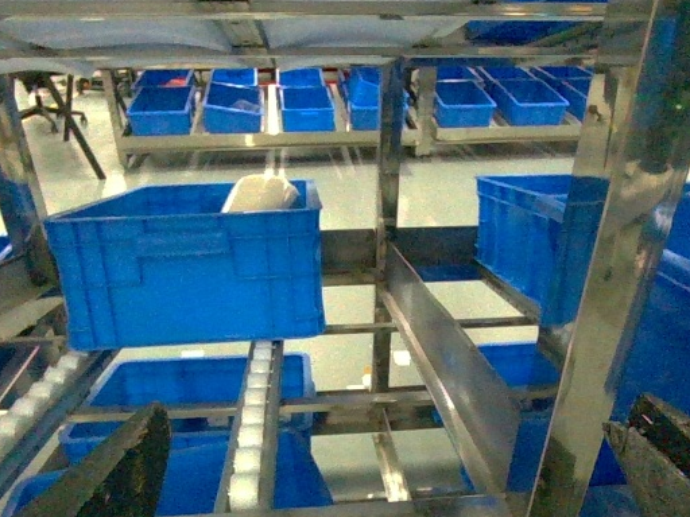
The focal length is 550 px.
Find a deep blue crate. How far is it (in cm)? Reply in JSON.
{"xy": [186, 260], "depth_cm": 62.8}
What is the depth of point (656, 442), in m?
0.09
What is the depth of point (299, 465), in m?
0.84
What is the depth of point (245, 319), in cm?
66.6
